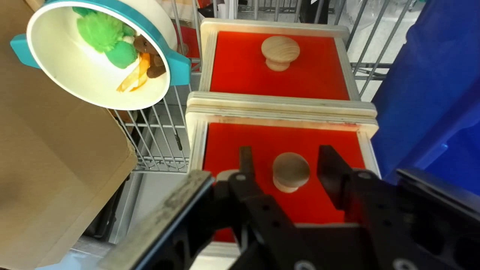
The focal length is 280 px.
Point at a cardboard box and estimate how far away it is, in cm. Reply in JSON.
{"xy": [69, 158], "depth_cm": 36.1}
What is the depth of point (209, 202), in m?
0.113
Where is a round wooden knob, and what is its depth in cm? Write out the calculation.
Position in the image: (280, 49)
Edge pixels: (265, 57), (298, 46)
Size in the image = sqrt((298 - 265)**2 + (57 - 46)**2) = 35 px
Actual size ~ 3.1 cm
Distance = focal length * actual size / size in the image = 280 * 3.1 / 35 = 24.8 cm
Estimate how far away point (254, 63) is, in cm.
24.2
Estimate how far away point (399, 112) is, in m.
0.266
